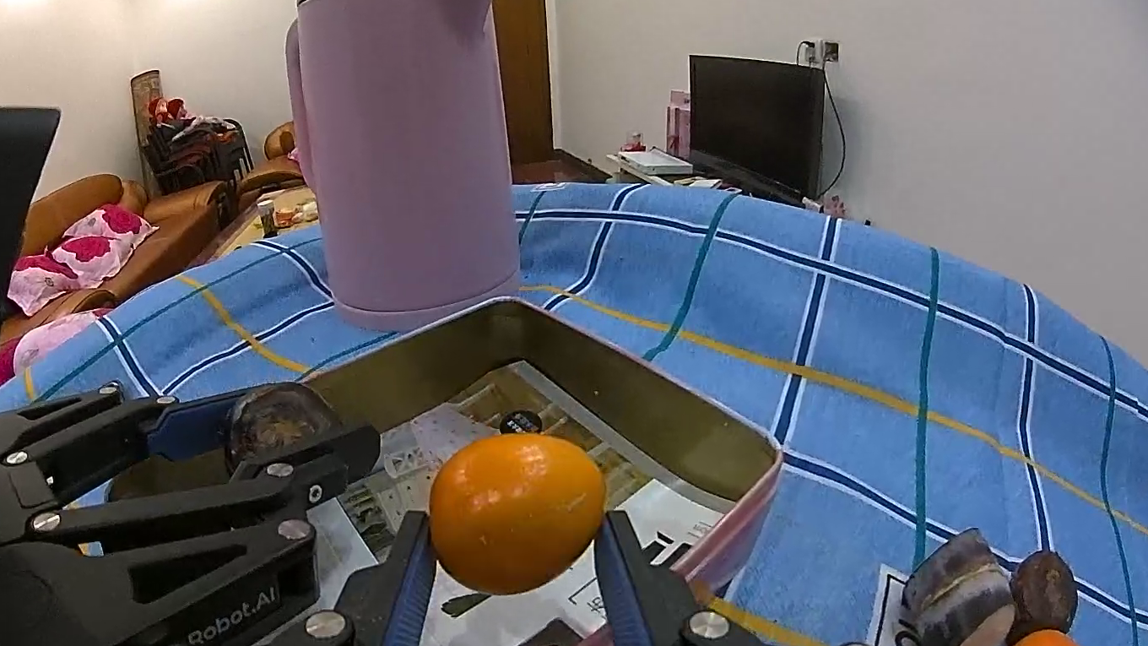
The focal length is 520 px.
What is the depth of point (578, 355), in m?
0.22
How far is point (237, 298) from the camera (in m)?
0.34
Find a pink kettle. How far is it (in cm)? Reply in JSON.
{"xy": [390, 49], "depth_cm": 22.8}
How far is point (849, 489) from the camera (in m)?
0.18
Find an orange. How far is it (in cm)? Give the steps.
Position in the image: (517, 506)
Opposite edges: (429, 514), (603, 514)
Size in the image = 603 - 429 = 174 px
True size ≈ 3.7 cm
Distance = focal length · true size / size in the image = 520 · 3.7 / 174 = 11.1 cm
